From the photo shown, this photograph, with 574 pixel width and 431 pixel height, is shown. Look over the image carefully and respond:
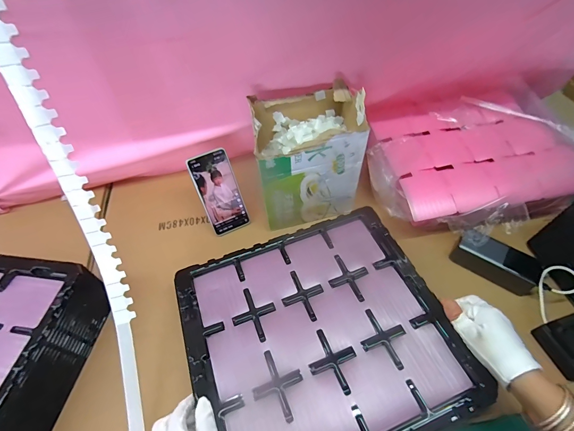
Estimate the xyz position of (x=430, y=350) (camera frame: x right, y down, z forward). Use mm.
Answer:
(205, 193, 441)

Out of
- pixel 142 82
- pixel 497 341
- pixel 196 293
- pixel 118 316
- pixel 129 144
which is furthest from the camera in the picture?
pixel 129 144

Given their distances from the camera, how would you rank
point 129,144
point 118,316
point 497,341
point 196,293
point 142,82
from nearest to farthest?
point 497,341, point 118,316, point 196,293, point 142,82, point 129,144

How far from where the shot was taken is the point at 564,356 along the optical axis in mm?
471

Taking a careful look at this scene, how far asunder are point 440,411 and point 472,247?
29.1 centimetres

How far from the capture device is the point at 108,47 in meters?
0.545

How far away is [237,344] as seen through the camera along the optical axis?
1.493 feet

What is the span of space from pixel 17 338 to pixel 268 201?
42.5 centimetres

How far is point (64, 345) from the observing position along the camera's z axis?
0.470 meters

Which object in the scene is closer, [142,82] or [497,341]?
[497,341]

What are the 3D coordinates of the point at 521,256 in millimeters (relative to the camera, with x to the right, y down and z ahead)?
(429, 74, 564)

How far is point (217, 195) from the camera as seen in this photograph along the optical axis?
2.043 ft

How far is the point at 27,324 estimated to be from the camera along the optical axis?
44.8 cm

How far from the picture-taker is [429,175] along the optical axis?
23.63 inches

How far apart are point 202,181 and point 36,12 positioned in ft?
1.125

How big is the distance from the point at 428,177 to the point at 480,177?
10.5 centimetres

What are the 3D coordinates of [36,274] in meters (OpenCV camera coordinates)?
(-0.399, 0.094, 0.492)

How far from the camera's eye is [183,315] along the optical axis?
1.598 ft

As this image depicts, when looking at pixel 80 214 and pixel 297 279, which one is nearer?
pixel 80 214

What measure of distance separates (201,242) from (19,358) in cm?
32.7

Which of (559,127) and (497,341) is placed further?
(559,127)

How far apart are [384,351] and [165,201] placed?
54.7 cm

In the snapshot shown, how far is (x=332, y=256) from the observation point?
542 mm
